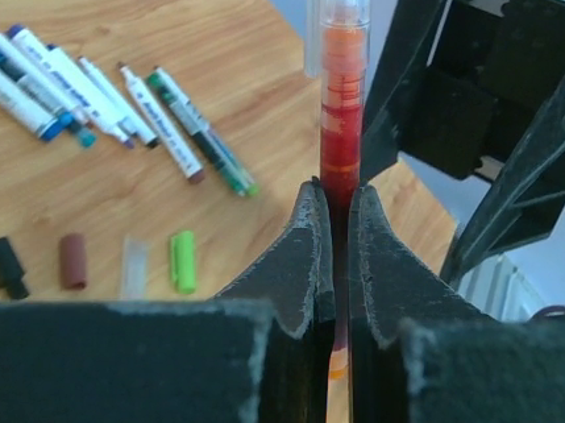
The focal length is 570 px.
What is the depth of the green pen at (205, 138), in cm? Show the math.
Physical size: about 12.4 cm
Edge pixels: (153, 72), (250, 195)
Size in the image = sqrt((250 - 153)^2 + (195 - 72)^2) = 157 px
Distance = focal length * physical size / size in the image = 570 * 12.4 / 157 = 45.0 cm
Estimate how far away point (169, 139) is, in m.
0.423
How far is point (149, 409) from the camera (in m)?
0.031
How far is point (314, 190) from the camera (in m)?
0.135
